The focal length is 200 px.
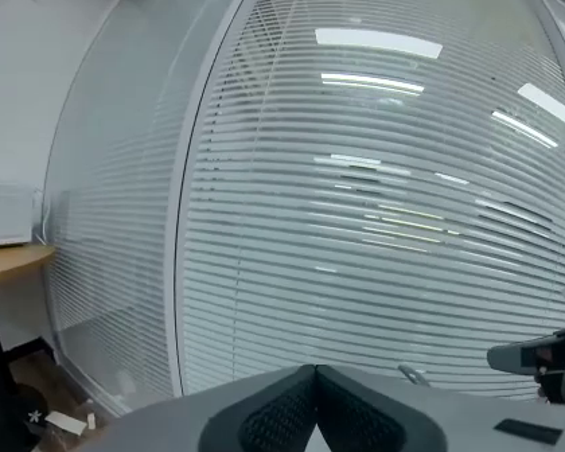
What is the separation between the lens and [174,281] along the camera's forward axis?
438 mm

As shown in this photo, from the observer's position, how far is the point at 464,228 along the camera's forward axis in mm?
275

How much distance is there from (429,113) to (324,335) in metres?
0.466

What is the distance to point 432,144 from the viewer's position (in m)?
0.300

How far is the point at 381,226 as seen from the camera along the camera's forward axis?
1.052 feet

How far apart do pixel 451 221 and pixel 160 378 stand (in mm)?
810

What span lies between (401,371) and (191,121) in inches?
27.43

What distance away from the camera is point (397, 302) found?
303mm

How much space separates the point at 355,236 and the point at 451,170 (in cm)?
21.5

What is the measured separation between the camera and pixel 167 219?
449 mm

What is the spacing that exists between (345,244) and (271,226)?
0.451 feet

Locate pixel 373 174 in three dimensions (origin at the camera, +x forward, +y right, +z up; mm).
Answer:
(329, 153, 94)

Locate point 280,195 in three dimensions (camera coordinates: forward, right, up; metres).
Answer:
(0.375, -0.004, 0.055)

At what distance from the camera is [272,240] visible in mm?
376

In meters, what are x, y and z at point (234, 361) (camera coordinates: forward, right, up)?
(0.388, -0.116, -0.292)

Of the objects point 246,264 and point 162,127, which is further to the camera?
point 162,127

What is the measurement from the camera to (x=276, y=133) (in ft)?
1.261

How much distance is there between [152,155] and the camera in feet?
1.570

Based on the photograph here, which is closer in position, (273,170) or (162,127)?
(273,170)

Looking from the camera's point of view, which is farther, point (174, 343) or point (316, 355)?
point (174, 343)

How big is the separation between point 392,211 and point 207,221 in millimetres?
352
